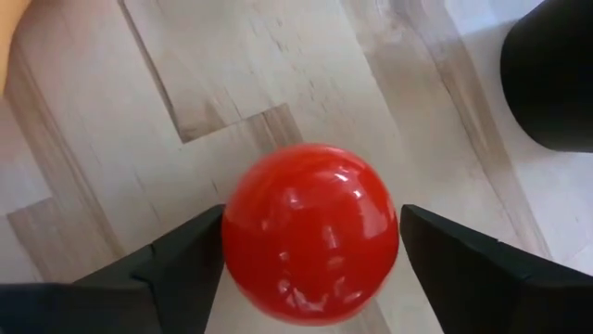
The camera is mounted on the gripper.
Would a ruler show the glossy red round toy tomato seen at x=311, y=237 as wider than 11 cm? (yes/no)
No.
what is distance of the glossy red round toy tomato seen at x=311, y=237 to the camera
82 mm or so.
